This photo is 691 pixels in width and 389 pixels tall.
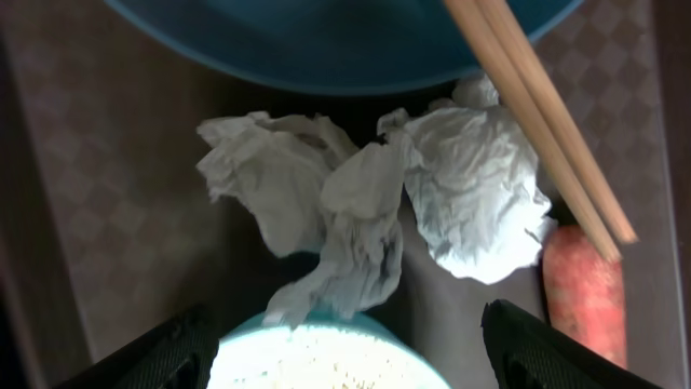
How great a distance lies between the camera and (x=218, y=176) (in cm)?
12.8

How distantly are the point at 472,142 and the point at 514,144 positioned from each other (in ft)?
0.042

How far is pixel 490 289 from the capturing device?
162 mm

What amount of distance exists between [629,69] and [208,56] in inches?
7.00

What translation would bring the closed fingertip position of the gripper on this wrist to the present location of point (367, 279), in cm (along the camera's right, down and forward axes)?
(0.7, -0.7, 1.7)

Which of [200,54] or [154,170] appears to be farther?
[154,170]

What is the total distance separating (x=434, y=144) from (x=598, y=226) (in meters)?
0.056

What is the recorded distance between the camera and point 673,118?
6.24 inches

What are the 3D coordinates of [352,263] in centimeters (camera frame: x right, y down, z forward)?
(0.1, 2.2, 11.3)

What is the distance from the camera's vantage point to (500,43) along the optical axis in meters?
0.097

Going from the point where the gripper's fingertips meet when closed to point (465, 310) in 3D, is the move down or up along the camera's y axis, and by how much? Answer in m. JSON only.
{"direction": "down", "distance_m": 0.020}

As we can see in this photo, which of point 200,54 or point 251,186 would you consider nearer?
point 200,54

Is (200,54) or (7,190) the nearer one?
(200,54)

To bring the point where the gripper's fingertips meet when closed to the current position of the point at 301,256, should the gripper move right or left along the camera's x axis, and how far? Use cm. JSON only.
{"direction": "left", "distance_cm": 2.0}

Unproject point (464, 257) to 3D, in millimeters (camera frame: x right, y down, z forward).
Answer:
(48, 25, 143)

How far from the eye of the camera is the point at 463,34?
10.0cm

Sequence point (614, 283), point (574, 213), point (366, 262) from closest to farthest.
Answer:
point (574, 213) → point (366, 262) → point (614, 283)

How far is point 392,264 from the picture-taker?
0.114 metres

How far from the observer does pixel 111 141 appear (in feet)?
0.480

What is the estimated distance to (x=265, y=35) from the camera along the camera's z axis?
0.135m

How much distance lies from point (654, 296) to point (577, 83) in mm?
109

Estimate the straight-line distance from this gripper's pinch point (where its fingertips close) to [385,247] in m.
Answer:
0.028

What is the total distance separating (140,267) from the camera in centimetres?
15.1

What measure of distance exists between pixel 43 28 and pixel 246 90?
0.084 meters

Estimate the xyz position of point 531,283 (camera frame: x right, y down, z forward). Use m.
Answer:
(0.085, 0.041, 0.162)

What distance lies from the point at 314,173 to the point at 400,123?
40 millimetres

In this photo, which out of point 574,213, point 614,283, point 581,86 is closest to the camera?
point 574,213
